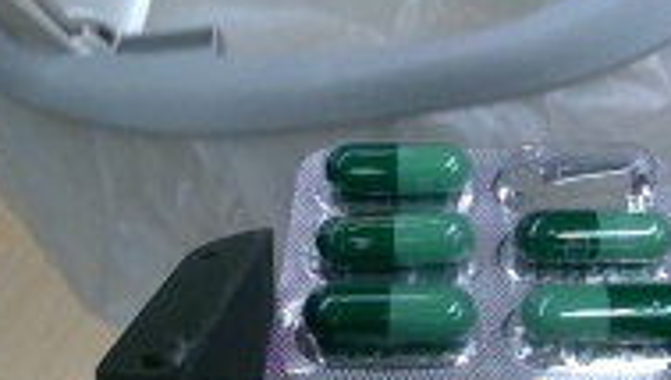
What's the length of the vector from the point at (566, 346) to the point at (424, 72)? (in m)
0.082 m.

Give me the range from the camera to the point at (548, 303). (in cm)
8.5 cm.

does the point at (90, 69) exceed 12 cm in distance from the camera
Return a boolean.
True

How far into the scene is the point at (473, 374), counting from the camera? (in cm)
8.4 cm.

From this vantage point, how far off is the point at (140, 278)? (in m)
0.219 m.

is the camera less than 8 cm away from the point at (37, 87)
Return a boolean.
False

